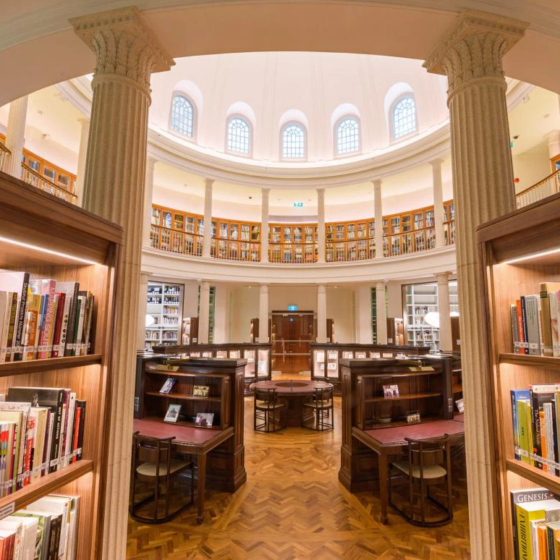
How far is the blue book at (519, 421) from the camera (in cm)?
172.3
